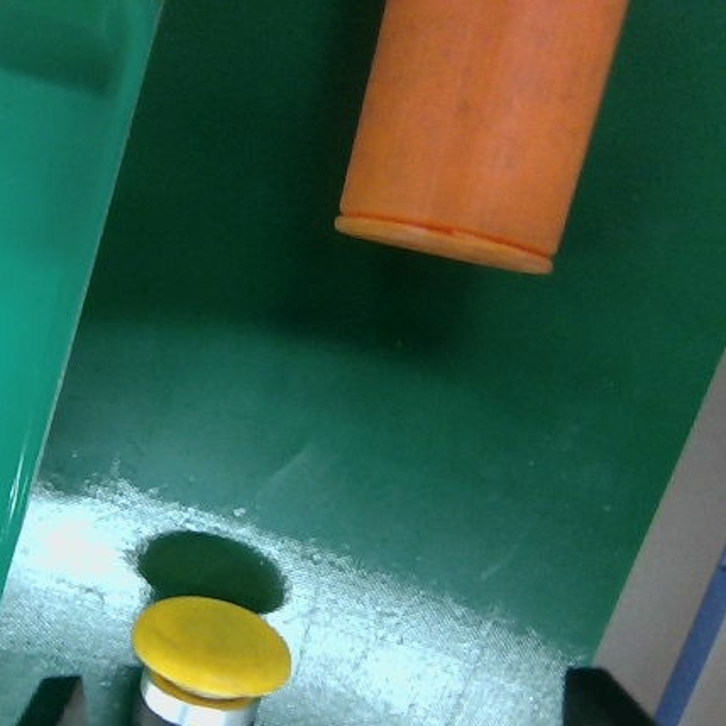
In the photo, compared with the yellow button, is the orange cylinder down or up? up
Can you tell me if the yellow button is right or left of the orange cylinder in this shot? left
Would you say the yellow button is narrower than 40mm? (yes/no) Yes.
